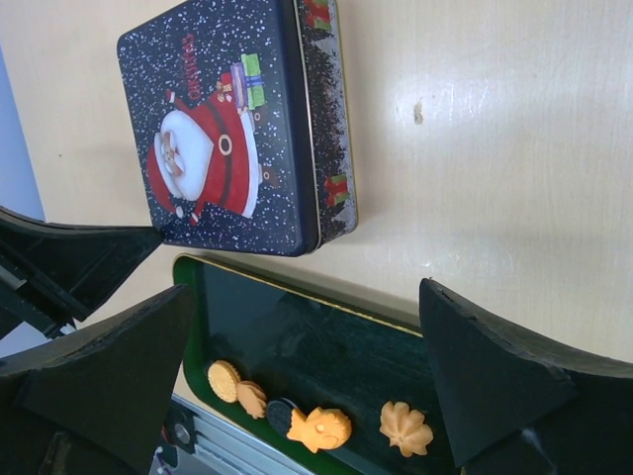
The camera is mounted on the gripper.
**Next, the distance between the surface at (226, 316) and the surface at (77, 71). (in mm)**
347mm

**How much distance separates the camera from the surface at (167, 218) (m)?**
0.313m

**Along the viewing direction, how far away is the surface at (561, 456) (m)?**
0.066m

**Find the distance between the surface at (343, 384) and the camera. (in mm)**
334mm

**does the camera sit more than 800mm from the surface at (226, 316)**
no

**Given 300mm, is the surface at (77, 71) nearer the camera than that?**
no

